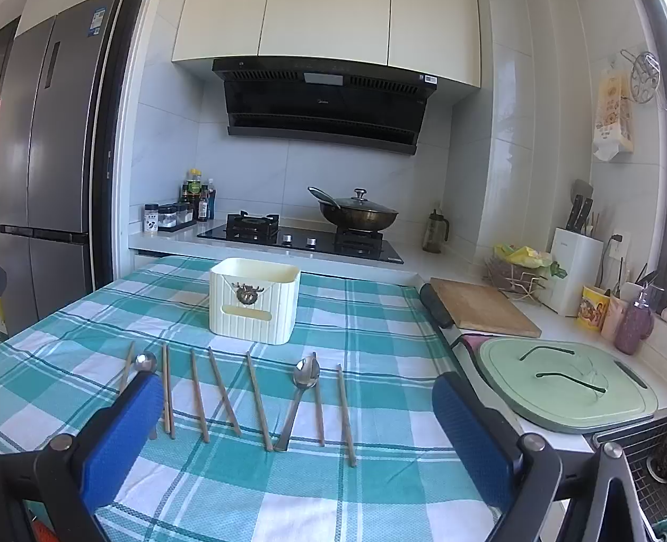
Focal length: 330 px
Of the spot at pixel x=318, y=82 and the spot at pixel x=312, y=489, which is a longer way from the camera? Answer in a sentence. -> The spot at pixel x=318, y=82 is farther.
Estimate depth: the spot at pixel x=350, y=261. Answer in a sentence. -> I'd estimate 105 cm.
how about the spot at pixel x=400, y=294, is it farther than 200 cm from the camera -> Nope
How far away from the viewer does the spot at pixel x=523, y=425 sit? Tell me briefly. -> Maybe 34 cm.
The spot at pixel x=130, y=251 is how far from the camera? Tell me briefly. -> Looks like 103 cm.
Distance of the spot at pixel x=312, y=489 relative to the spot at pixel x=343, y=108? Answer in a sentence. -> I get 136 cm.
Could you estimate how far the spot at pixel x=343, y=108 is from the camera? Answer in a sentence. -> I'd estimate 128 cm.
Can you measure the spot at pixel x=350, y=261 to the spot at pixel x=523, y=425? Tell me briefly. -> Approximately 78 cm.
